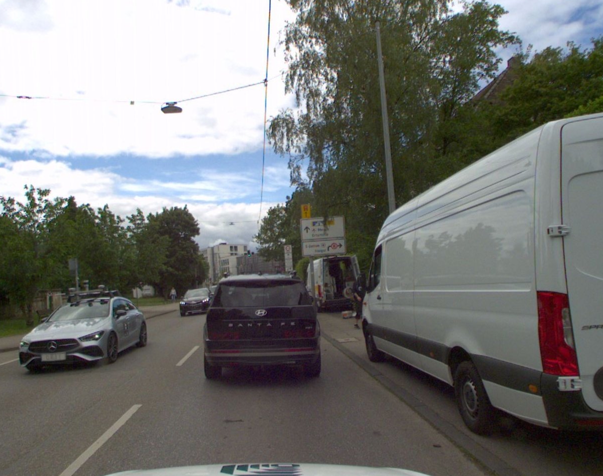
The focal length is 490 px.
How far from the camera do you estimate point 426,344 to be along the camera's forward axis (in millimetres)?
5847

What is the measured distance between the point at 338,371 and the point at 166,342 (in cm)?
672

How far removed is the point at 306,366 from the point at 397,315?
1.78m

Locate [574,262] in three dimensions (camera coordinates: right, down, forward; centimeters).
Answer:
(185, 18, 354)

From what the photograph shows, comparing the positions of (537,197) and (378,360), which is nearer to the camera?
(537,197)

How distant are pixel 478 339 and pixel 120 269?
30.2 meters

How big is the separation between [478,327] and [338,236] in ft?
59.5

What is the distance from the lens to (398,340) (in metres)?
7.11

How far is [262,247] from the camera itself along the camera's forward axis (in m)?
66.7

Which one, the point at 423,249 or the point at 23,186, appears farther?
the point at 23,186

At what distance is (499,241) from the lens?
419 cm

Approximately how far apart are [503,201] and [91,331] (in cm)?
841

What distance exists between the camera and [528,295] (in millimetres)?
3705

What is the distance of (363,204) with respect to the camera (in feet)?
63.9

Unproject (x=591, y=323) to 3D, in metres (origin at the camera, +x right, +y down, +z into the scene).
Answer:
(1.93, 0.58, 3.44)

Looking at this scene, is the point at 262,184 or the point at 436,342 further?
the point at 262,184

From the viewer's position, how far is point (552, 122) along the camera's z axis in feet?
12.3

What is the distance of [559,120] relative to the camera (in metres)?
3.82

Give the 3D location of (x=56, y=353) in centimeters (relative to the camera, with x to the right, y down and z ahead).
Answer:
(-507, 235, 938)

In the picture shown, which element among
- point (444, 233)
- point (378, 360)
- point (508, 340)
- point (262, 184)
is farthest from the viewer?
point (262, 184)

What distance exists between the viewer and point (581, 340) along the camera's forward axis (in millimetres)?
3465

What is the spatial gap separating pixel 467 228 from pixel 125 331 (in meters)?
8.60

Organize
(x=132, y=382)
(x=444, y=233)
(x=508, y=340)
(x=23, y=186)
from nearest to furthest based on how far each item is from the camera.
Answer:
(x=508, y=340)
(x=444, y=233)
(x=132, y=382)
(x=23, y=186)
